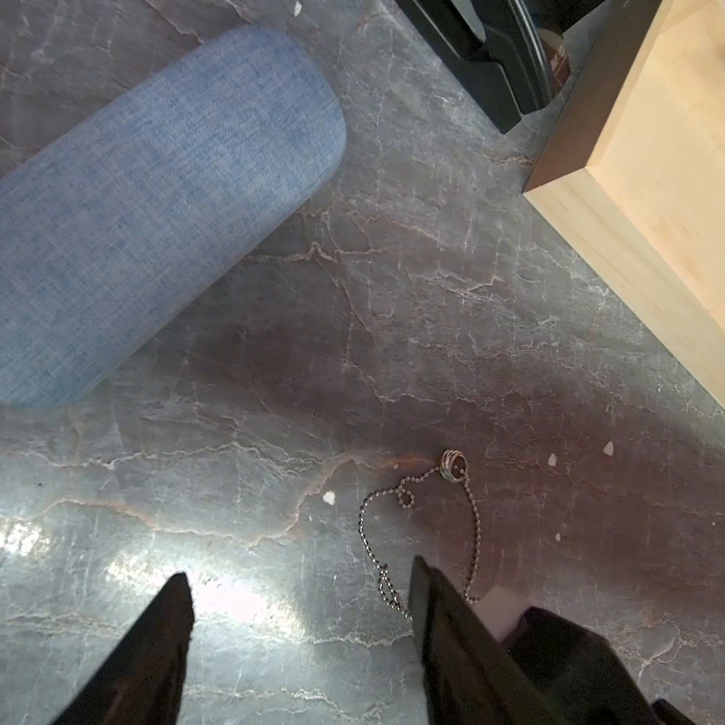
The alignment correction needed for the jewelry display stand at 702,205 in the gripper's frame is 27.7 cm right and 5.0 cm up.
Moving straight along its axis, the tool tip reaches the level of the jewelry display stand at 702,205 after 23.5 cm.
